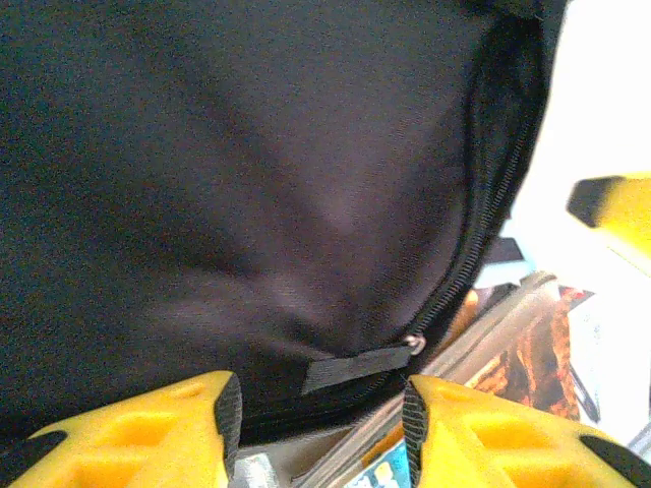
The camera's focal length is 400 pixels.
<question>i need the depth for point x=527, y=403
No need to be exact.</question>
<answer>29 centimeters.</answer>
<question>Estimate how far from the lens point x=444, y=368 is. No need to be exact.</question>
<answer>24 centimeters.</answer>
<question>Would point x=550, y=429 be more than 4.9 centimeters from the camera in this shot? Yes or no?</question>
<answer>Yes.</answer>
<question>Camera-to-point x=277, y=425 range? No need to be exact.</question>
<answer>14 centimeters.</answer>
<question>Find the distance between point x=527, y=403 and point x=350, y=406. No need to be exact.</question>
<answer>20 centimeters.</answer>
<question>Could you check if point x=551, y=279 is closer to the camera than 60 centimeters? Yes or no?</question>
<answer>Yes.</answer>
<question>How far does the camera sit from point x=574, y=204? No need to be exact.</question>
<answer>16 centimeters.</answer>
